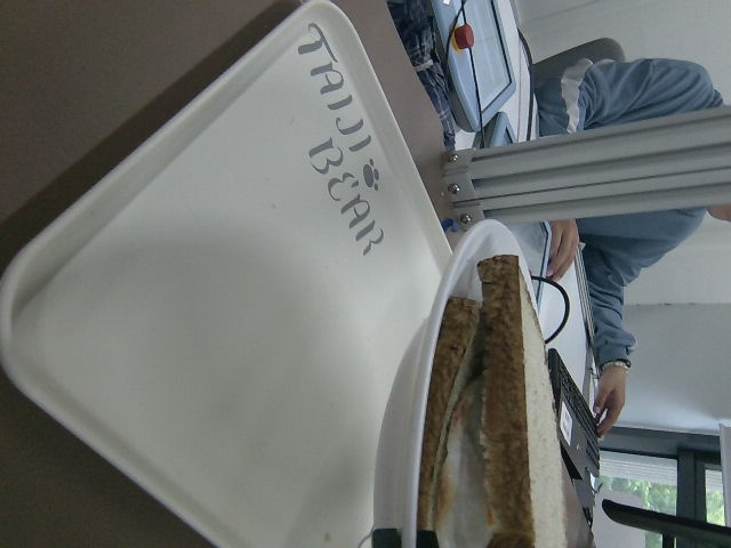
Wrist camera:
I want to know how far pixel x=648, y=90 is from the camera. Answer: Somewhere near 44.9 inches.
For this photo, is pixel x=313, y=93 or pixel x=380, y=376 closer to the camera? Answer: Should be pixel x=313, y=93.
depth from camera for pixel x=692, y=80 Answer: Its depth is about 44.6 inches.
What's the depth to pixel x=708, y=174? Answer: Estimated at 13.9 inches.
